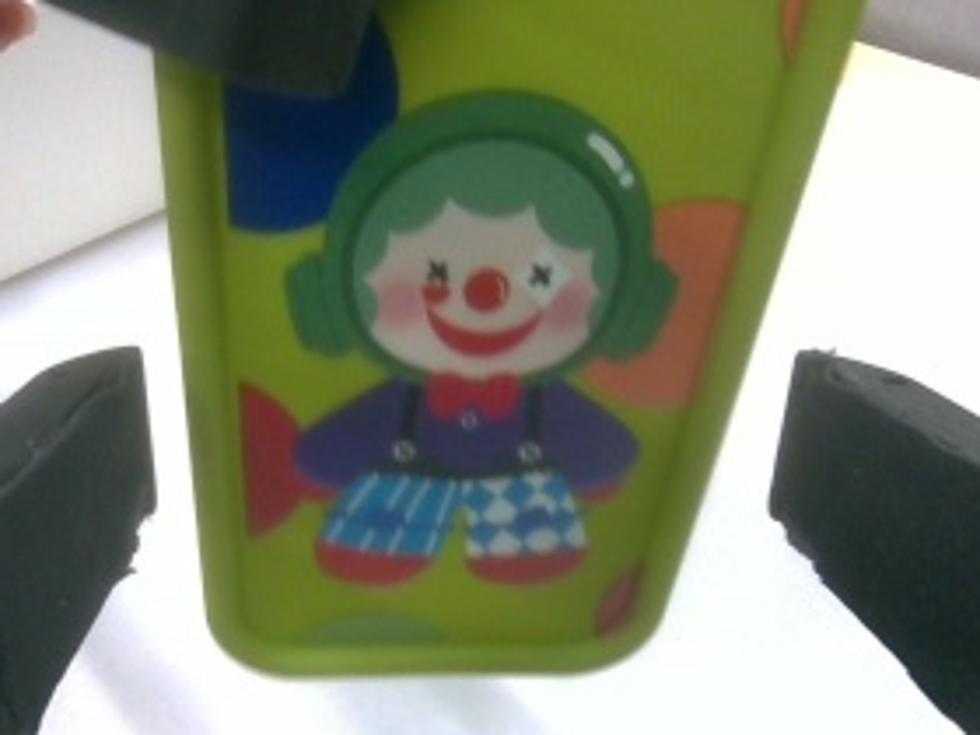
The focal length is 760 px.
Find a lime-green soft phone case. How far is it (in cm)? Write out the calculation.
Location: (477, 236)
Edge pixels: (180, 294), (768, 294)
Span in pixels = 768 − 180 = 588 px
Real span ≈ 7.5 cm
Distance = focal length × real span / span in pixels = 760 × 7.5 / 588 = 9.7 cm
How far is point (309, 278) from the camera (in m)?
0.092
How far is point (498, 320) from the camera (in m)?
0.096
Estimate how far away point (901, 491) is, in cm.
7.0
